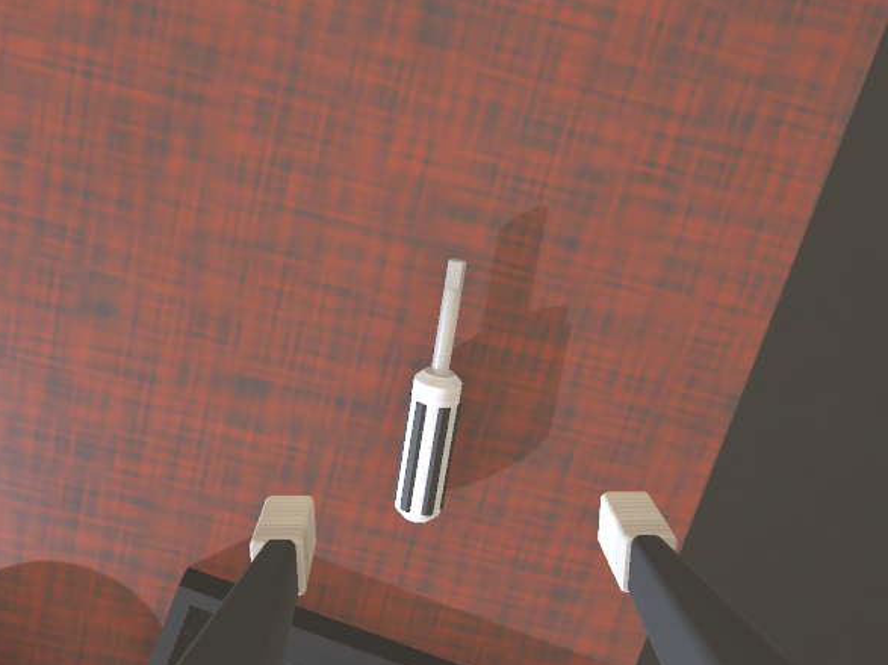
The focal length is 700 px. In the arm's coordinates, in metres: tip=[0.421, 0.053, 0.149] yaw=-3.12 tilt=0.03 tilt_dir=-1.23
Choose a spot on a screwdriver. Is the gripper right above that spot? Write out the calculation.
Screwdriver: at (431, 417)
Where the gripper would land: (439, 373)
Gap right in the image: about -0.003 m
Gap up in the image: about -0.015 m
Image right, in the arm's axes = (cos(yaw), sin(yaw)) = (cos(-3.12), sin(-3.12)) = (-1.000, -0.022)
Image up, in the arm's axes = (-sin(yaw), cos(yaw)) = (0.022, -1.000)
Move = gap right * image right + gap up * image up = -0.003 * (-1.000, -0.022) + (-0.015) * (0.022, -1.000) = (0.003, 0.015) m
Goal = tip + move = (0.421, 0.053) + (0.003, 0.015) = (0.424, 0.068) m
Distance to move = sqrt(0.003^2 + 0.015^2) = 0.015 m
Lined up (within 0.02 m)? 0.015 < 0.02, so yes
